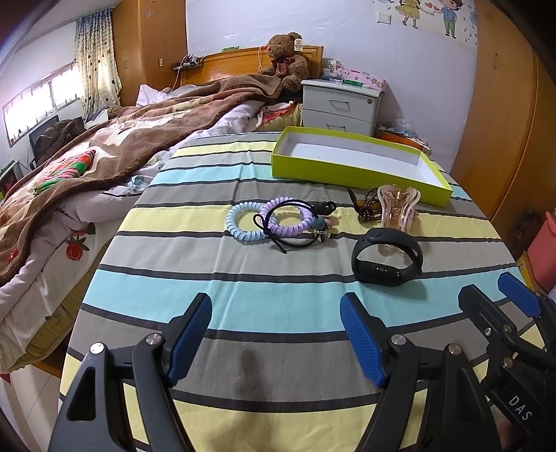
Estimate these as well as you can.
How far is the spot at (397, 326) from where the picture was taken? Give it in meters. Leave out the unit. 0.143
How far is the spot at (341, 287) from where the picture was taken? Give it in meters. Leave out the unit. 0.171
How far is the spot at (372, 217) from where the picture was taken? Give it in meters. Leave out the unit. 0.227
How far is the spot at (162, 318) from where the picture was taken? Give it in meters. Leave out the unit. 0.148
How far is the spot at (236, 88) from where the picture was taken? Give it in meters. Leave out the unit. 0.910
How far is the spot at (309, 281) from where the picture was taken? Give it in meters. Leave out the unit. 0.176
